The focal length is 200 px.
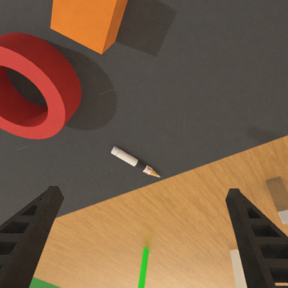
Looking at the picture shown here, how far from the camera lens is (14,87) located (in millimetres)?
285

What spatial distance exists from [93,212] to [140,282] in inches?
38.02

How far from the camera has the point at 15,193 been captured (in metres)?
0.465

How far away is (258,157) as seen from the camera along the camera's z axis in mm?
1317

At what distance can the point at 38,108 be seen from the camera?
0.293 m

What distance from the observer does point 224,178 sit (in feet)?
4.933

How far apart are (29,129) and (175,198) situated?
163.5 centimetres

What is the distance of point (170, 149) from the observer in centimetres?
31.4

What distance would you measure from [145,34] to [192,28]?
49 mm

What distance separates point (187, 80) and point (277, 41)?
0.098 m

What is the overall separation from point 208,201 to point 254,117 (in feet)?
5.316

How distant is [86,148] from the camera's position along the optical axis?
34.0 cm

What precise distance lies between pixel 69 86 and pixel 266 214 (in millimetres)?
2037

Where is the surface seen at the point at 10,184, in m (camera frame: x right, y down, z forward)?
(-0.278, 0.085, 0.445)

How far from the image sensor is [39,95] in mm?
287

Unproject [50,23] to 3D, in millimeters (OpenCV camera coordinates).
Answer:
(-100, -130, 224)

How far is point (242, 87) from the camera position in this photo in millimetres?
232

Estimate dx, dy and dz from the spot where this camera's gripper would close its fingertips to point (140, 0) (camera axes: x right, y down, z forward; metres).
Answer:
(-0.003, -0.171, 0.069)

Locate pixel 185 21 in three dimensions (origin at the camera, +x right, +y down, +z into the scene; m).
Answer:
(0.043, -0.124, 0.199)
